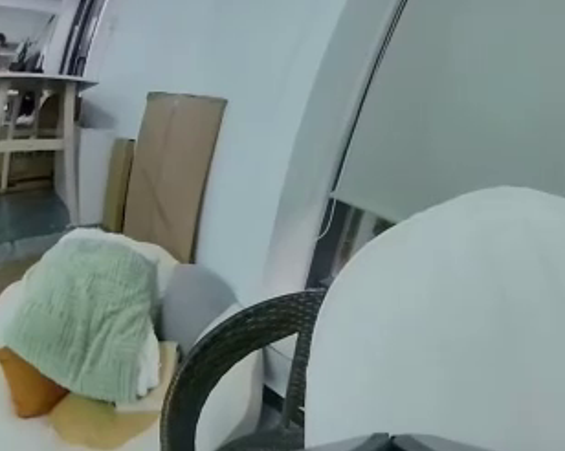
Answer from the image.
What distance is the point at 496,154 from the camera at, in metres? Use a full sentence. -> Along the camera's viewing axis, the point at 496,154 is 0.615 m out.
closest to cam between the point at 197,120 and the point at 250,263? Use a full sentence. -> In the depth comparison of the point at 197,120 and the point at 250,263, the closer one is the point at 250,263.
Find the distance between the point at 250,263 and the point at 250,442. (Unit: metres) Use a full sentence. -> The vector from the point at 250,263 to the point at 250,442 has a length of 0.544 m.
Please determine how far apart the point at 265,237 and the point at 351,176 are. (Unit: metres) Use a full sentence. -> A straight line from the point at 265,237 to the point at 351,176 would be 0.333 m long.
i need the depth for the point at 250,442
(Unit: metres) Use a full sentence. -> Seen from the camera, the point at 250,442 lies at a depth of 0.473 m.
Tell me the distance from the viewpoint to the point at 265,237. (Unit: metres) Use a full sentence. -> The point at 265,237 has a depth from the camera of 0.872 m.
